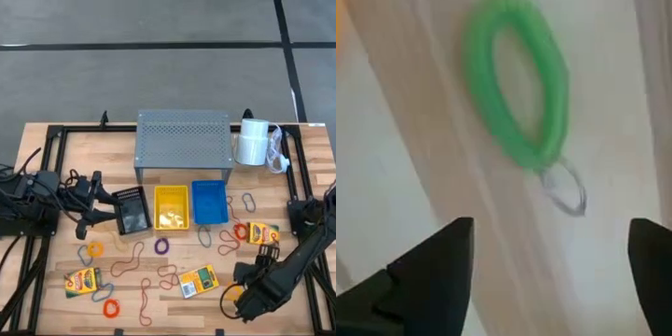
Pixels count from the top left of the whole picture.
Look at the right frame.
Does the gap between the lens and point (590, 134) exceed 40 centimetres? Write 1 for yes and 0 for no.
0
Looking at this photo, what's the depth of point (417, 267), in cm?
Looks like 7.6 centimetres.
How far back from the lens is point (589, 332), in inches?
That's 8.0 inches.
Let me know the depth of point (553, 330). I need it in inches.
Approximately 7.7 inches.
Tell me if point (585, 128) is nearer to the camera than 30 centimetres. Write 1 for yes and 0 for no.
1
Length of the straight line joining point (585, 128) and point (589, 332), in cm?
About 10.7 centimetres.
